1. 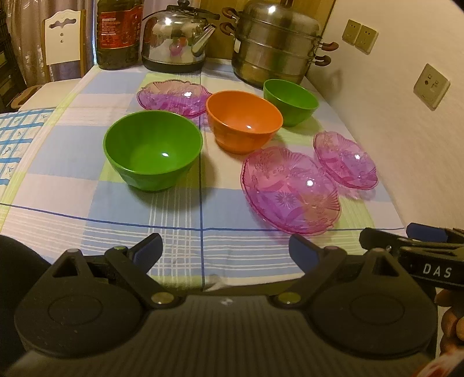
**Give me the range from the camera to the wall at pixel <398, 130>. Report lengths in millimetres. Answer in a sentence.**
Looking through the camera, the wall at pixel <398, 130> is about 418 mm away.

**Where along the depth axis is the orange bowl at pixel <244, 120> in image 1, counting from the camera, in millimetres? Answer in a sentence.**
The scene depth at the orange bowl at pixel <244, 120> in image 1 is 464 mm.

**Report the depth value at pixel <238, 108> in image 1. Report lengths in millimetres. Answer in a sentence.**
The z-distance from the camera to pixel <238, 108> in image 1 is 455 mm.

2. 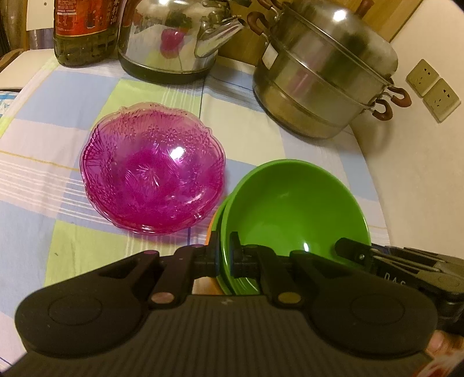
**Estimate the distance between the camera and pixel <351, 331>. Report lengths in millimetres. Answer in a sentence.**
Along the camera's viewing axis, pixel <351, 331> is 40 mm out.

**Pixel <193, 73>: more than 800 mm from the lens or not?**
No

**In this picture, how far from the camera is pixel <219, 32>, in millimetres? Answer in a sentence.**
Pixel <219, 32> sits 290 mm from the camera.

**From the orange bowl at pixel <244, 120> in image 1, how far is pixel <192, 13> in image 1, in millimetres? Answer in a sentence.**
Between the orange bowl at pixel <244, 120> in image 1 and pixel <192, 13> in image 1, the distance is 440 mm.

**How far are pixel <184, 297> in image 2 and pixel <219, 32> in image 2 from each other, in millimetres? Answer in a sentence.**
From pixel <184, 297> in image 2 to pixel <219, 32> in image 2 it is 363 mm.

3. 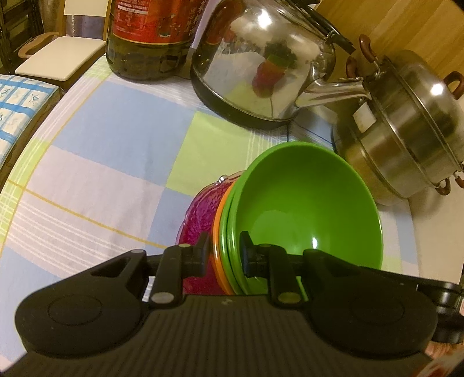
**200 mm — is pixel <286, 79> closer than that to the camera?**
No

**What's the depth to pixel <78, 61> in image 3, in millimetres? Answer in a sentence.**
The distance between the camera and pixel <78, 61> in image 3 comes out to 720 mm.

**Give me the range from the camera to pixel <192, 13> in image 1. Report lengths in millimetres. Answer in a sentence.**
The range from the camera to pixel <192, 13> in image 1 is 531 mm.

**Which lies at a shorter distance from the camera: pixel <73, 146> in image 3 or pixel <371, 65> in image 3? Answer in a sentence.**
Between pixel <73, 146> in image 3 and pixel <371, 65> in image 3, the one more in the foreground is pixel <73, 146> in image 3.

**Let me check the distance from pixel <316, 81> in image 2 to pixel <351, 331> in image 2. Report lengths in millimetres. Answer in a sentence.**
The actual distance between pixel <316, 81> in image 2 and pixel <351, 331> in image 2 is close to 388 mm.

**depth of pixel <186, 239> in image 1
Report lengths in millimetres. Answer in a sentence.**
Pixel <186, 239> in image 1 is at a depth of 298 mm.

